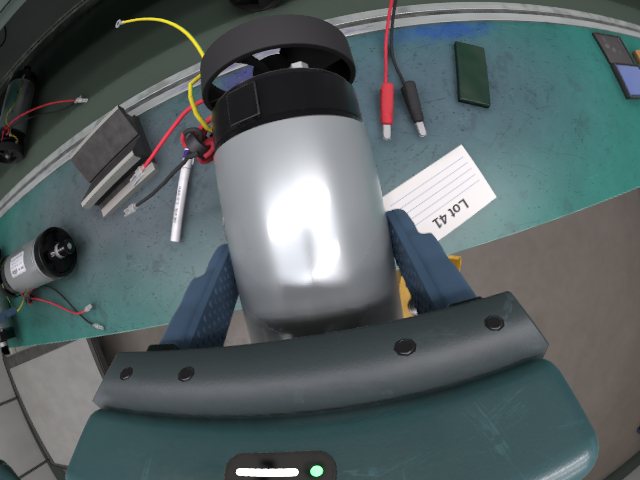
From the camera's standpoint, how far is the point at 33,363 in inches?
41.50

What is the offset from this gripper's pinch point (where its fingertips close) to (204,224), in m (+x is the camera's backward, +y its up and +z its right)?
(-0.196, 0.021, -0.139)

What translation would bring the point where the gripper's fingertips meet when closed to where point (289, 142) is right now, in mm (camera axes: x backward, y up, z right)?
(47, 38, -7)

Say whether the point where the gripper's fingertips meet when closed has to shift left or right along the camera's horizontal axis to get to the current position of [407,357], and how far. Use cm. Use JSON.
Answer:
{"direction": "right", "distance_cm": 2.2}

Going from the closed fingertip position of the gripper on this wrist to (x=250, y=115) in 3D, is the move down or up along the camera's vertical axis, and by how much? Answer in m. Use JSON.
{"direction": "up", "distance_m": 0.050}

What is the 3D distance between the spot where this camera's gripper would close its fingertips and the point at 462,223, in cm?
23.7

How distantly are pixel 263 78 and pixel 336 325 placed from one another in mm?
101

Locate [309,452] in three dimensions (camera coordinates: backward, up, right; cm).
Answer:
(-4.0, -3.4, -0.2)

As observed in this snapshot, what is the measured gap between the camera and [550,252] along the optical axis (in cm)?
101.3

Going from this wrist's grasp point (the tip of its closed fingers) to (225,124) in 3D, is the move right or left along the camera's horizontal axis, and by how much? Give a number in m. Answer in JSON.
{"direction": "left", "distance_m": 0.036}

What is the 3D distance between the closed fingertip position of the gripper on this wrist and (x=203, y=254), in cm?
24.1

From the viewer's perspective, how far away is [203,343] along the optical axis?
0.097 meters

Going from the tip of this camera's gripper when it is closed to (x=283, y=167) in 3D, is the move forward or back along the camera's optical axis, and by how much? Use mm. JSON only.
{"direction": "back", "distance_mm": 46}

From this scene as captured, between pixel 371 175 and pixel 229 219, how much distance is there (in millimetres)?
63

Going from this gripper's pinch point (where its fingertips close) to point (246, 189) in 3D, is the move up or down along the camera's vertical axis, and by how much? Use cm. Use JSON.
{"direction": "up", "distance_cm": 2.1}

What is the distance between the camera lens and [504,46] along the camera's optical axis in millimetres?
313

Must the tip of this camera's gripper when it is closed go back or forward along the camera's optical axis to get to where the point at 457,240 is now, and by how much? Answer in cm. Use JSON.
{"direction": "forward", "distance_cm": 16.4}

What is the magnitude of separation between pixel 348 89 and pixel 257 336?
0.116m

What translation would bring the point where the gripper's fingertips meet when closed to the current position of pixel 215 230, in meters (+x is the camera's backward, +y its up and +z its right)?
(-0.194, 0.013, -0.123)

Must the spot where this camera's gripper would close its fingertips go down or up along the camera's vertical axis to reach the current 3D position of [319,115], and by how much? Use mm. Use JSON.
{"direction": "up", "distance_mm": 50}
